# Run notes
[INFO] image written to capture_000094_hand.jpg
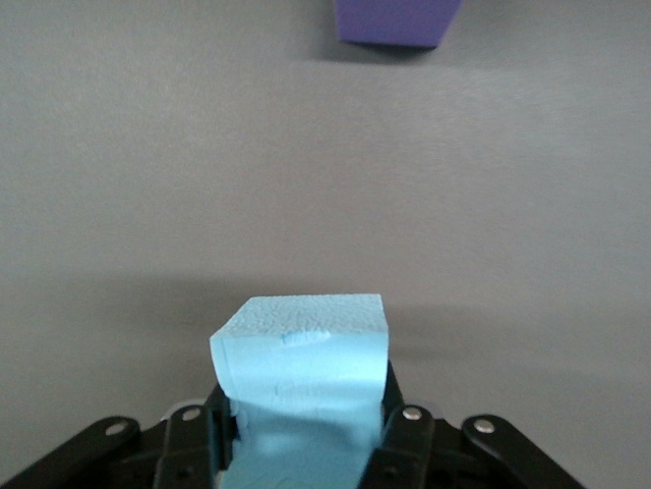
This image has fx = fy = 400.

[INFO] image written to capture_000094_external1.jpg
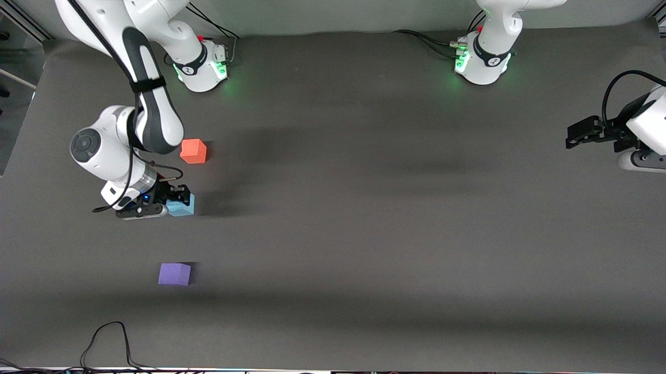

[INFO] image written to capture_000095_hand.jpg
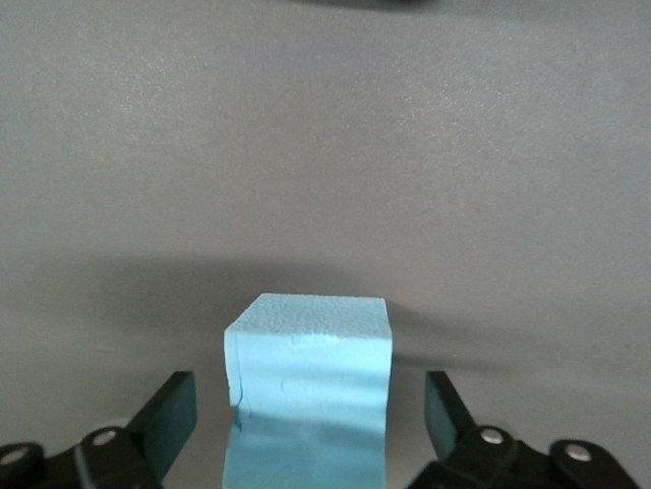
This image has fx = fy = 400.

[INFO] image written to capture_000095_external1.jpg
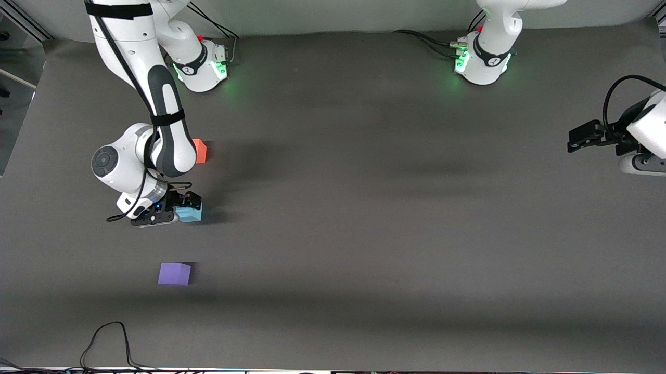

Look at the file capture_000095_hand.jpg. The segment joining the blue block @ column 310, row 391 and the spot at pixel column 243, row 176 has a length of eleven centimetres.
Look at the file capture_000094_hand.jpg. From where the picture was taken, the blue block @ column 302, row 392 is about twelve centimetres away.
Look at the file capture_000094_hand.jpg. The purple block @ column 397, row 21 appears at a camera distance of twenty-one centimetres.
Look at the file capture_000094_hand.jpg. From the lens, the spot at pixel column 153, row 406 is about twenty-seven centimetres away.
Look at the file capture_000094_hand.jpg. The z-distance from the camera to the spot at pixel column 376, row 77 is twenty-four centimetres.
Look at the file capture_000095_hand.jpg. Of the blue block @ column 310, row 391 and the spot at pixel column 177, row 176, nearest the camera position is the blue block @ column 310, row 391.
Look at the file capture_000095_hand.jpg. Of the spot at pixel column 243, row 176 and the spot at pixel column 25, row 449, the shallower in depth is the spot at pixel column 25, row 449.
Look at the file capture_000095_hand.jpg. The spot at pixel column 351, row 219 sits nineteen centimetres from the camera.
